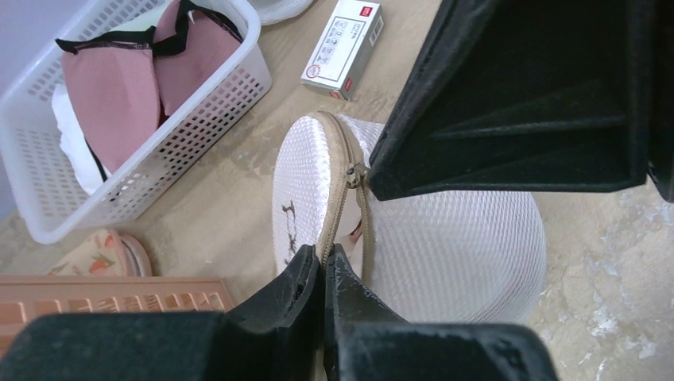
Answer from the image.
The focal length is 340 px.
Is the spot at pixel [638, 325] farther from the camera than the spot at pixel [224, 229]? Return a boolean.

False

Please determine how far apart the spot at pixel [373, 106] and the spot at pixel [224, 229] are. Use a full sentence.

A string stretched from the spot at pixel [373, 106] to the spot at pixel [224, 229] would measure 232 mm.

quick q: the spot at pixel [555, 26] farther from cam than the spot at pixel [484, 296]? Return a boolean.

False

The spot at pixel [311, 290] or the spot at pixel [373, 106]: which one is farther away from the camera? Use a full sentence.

As for the spot at pixel [311, 290] and the spot at pixel [373, 106], the farther away is the spot at pixel [373, 106].

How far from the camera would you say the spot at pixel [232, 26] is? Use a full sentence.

From the viewpoint of this photo, the spot at pixel [232, 26] is 418 mm away.

